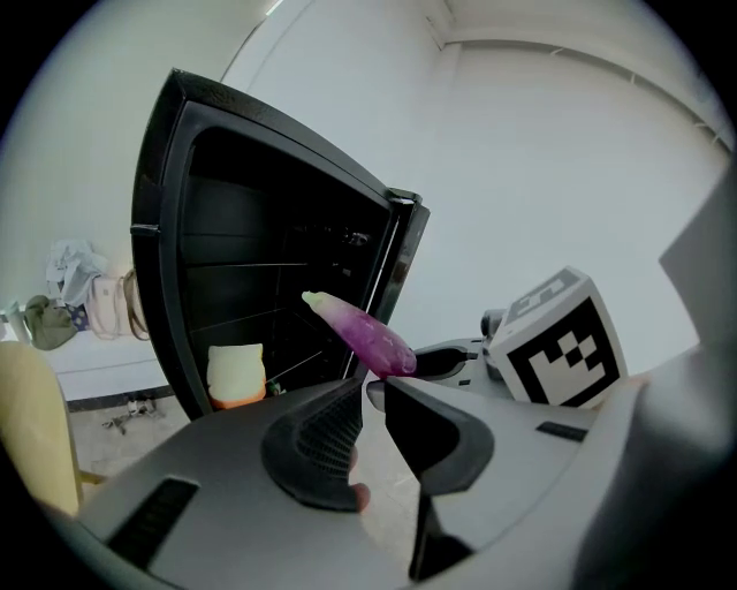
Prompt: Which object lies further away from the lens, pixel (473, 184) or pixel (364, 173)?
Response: pixel (473, 184)

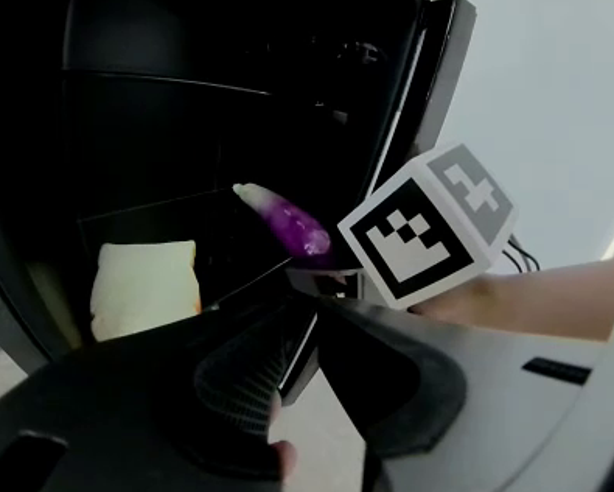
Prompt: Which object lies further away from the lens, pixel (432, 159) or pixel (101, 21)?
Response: pixel (101, 21)

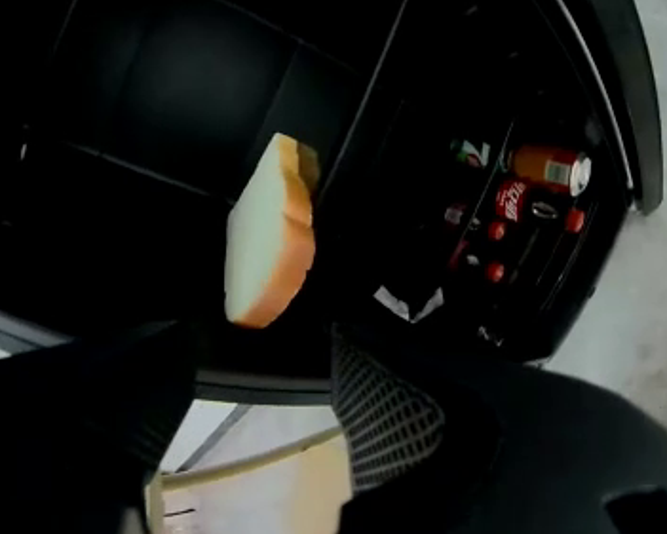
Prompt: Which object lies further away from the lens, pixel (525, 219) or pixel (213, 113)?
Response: pixel (525, 219)

